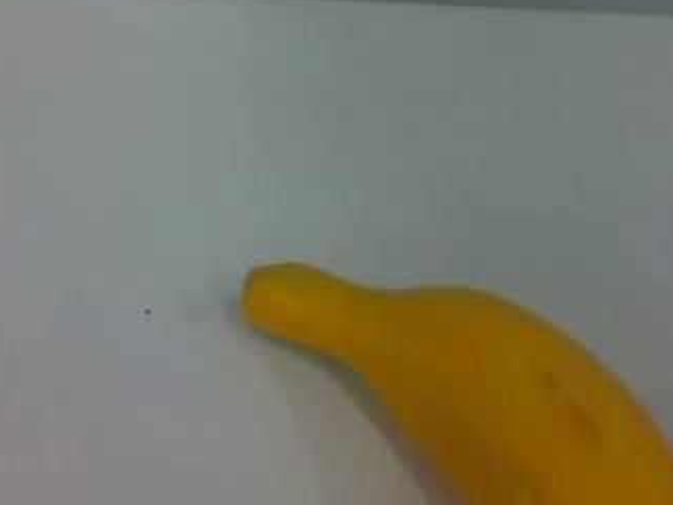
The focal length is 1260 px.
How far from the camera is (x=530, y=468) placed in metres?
0.216

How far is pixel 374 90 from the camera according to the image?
0.350m

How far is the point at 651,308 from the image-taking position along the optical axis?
307mm

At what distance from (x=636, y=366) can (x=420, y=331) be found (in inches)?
2.90

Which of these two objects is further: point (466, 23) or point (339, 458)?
point (466, 23)

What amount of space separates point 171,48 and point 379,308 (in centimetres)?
12.5

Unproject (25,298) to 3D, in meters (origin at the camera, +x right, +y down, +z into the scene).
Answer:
(-0.064, 0.009, 0.264)

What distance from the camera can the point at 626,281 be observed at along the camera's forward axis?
313 millimetres

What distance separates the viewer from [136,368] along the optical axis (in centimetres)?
25.7

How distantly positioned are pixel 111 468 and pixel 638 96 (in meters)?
0.212

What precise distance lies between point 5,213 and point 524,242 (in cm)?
12.5

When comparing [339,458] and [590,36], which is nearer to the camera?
[339,458]

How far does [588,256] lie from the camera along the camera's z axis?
31.7 cm

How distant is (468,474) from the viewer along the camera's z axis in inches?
9.05

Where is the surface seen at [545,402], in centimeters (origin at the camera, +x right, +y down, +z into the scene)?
(3.6, 2.6, 22.2)

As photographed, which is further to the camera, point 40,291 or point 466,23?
point 466,23

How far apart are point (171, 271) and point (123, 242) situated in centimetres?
1.3

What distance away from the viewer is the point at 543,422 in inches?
8.64

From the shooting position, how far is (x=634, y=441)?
0.719 feet

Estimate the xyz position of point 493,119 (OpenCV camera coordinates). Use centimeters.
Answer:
(4.4, -3.7, 35.3)
